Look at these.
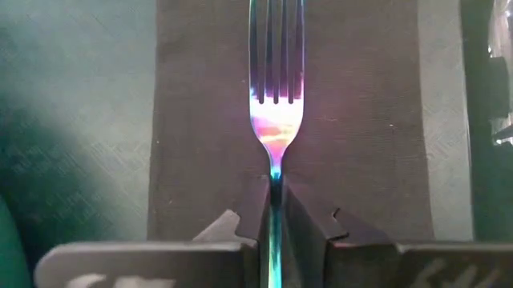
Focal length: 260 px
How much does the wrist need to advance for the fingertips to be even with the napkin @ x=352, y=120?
~1.8 cm
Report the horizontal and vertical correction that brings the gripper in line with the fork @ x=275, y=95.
0.2 cm left, 3.4 cm up
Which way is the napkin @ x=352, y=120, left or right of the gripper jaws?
right
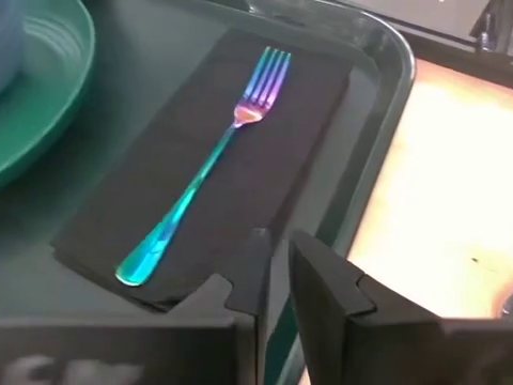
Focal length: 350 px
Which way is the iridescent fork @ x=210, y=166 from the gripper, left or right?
left
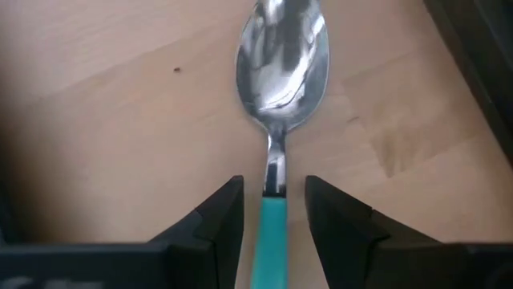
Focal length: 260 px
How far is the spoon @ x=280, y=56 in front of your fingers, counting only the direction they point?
~1.8 cm
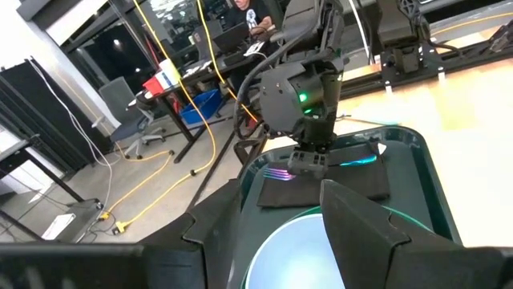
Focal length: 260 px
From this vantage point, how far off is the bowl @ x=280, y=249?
~32.4 cm
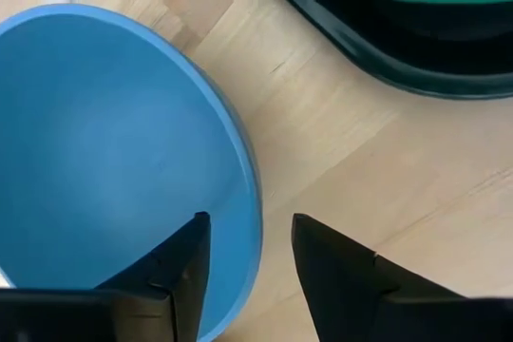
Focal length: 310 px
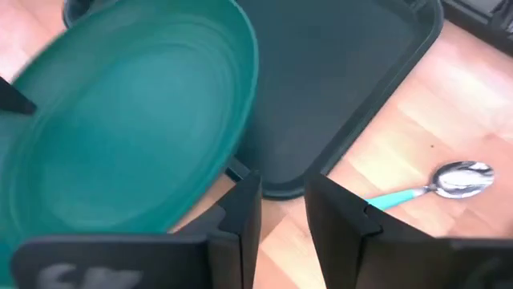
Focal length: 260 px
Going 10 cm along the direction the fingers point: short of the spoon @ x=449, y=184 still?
yes
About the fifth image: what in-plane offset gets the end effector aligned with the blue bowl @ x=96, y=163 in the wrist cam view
7.7 cm left, 0.1 cm up
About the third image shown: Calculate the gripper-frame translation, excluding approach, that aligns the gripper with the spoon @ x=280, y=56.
0.0 cm left, 5.1 cm up
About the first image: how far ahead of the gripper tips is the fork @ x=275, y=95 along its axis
~2.1 cm
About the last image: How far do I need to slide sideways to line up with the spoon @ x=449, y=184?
20.2 cm right
